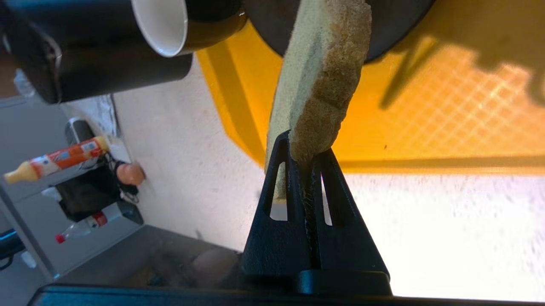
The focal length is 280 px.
Who's closer to the camera, the point at column 458, row 104 or the point at column 210, row 152?
Answer:
The point at column 458, row 104.
Range to the point at column 245, row 14? (in metres)
Answer:
~0.31m.
What's the depth of the point at column 391, row 143 in this frame? (in metres)
Answer:
~0.28m.
What is the distance between the camera and the point at column 236, row 216? (in metres)
Answer:
~0.54m.
Estimate the camera's range to the point at column 235, row 203. (in metres)
Answer:
~0.52m.
please estimate depth for the point at column 203, row 190
(in metres)
Answer:
~0.58m.
